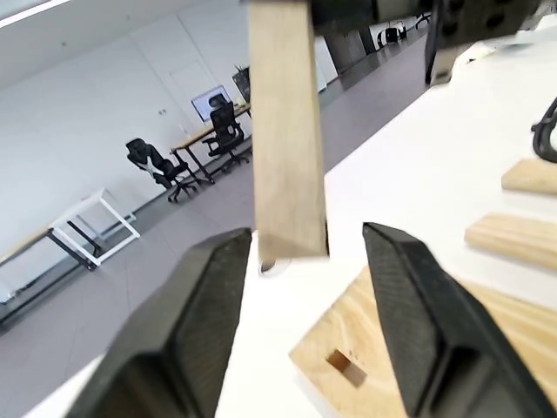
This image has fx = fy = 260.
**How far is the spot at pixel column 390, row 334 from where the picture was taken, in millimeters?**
78

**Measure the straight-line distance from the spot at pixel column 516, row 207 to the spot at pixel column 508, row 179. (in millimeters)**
45

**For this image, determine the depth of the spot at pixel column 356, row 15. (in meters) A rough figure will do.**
0.12

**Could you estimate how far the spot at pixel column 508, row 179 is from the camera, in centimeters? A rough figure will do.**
32

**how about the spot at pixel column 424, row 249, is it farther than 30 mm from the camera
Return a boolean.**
True

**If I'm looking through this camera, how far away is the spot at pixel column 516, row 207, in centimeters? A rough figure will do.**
30

